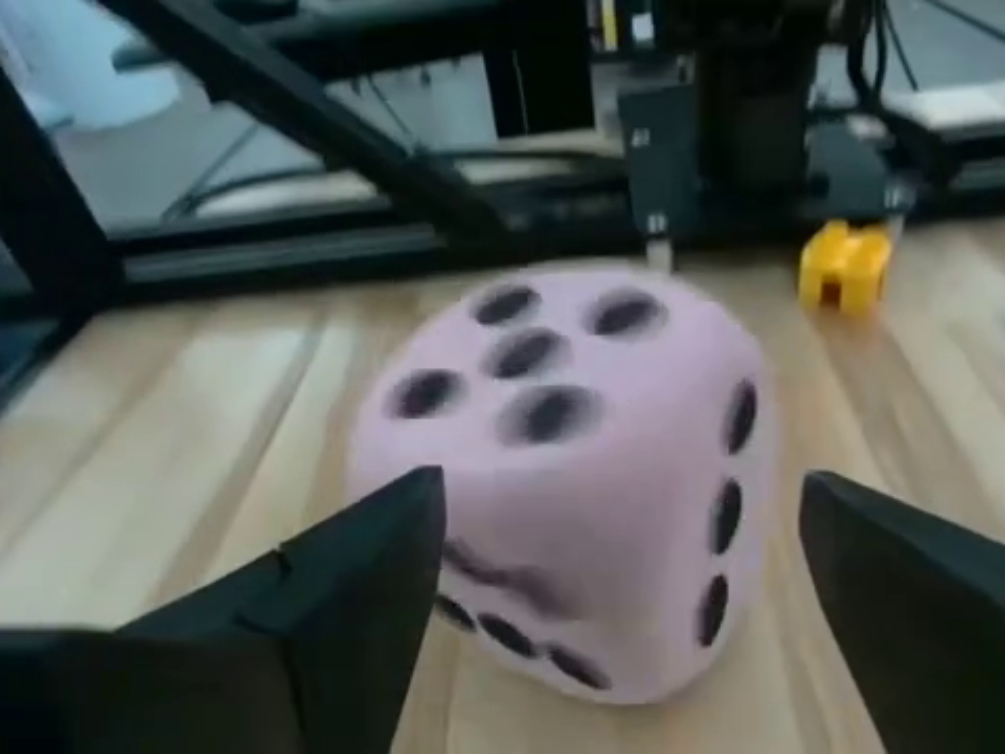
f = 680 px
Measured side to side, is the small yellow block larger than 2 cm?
yes
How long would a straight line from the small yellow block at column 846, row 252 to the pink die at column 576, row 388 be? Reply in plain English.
Straight line: 20.0 cm.
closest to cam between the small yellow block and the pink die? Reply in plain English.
The pink die, it seems.
